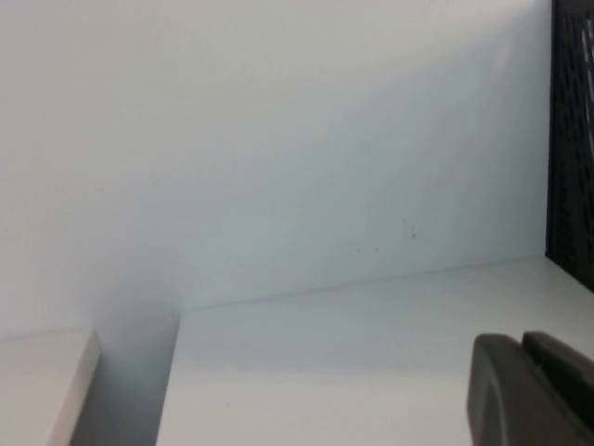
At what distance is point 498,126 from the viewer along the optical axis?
23.49 inches

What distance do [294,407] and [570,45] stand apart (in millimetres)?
417

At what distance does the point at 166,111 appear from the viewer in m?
0.549

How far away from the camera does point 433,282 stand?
0.634m

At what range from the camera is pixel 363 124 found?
0.577 meters

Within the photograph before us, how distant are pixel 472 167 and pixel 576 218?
0.114 m

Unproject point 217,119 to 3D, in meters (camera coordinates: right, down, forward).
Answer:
(-0.075, -0.110, 0.557)

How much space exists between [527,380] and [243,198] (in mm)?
512

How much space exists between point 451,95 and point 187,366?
38.1 centimetres

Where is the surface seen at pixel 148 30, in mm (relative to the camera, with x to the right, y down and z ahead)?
(-133, -185, 522)

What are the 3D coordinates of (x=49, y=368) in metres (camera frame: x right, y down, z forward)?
(-0.248, 0.140, 0.575)

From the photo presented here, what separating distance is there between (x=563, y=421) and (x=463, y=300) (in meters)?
0.536

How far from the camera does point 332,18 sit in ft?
1.764

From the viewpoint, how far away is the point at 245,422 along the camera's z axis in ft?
1.505

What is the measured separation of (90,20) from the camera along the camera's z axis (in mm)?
514

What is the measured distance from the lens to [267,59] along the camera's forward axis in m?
0.543

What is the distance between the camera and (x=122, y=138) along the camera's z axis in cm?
55.4

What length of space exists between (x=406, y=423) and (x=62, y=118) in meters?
0.414
